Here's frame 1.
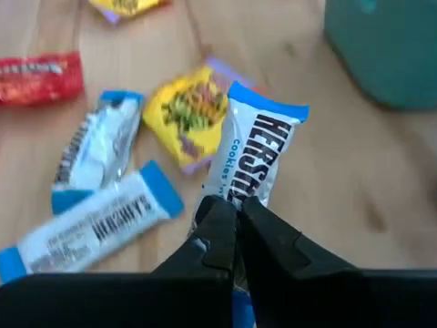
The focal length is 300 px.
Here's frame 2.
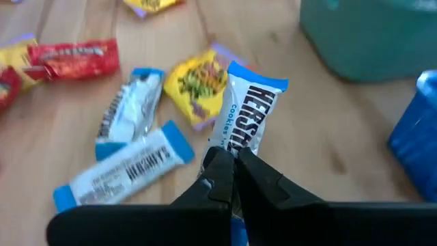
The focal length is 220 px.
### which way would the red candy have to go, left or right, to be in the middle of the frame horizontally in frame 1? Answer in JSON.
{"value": "right"}

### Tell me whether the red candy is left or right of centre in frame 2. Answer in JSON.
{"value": "left"}

